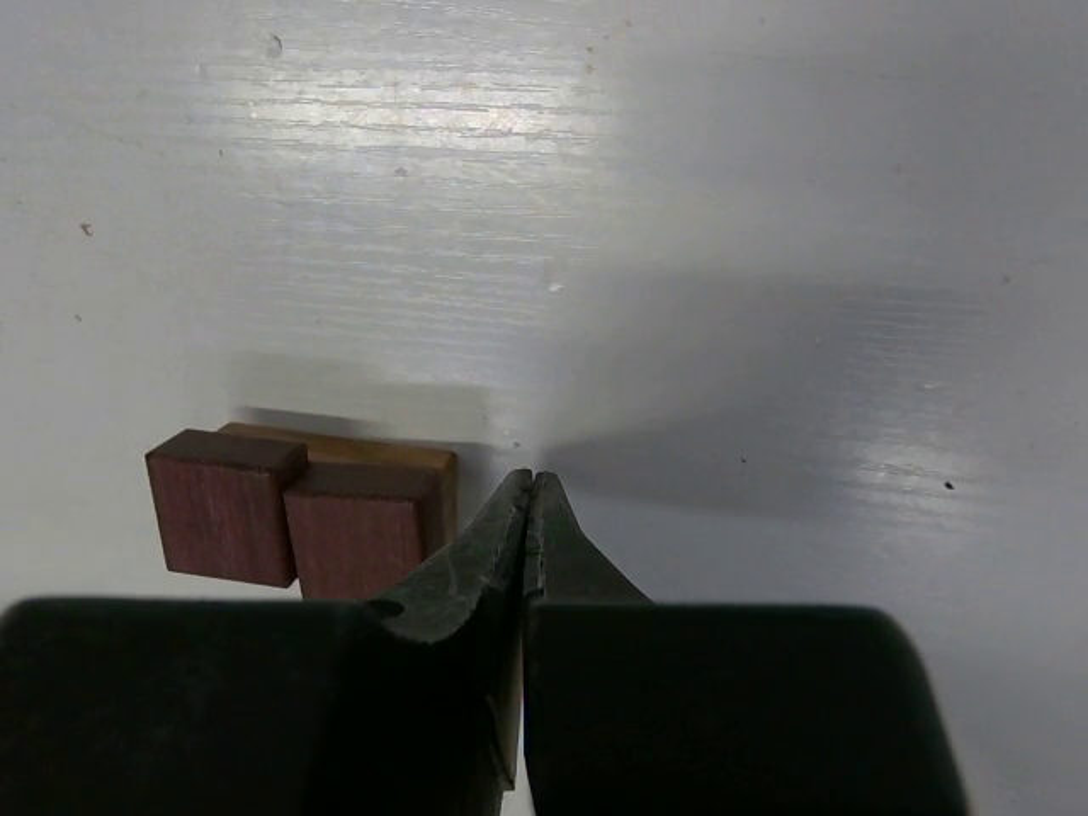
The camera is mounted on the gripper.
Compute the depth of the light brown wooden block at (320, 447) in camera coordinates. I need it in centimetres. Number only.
15.6
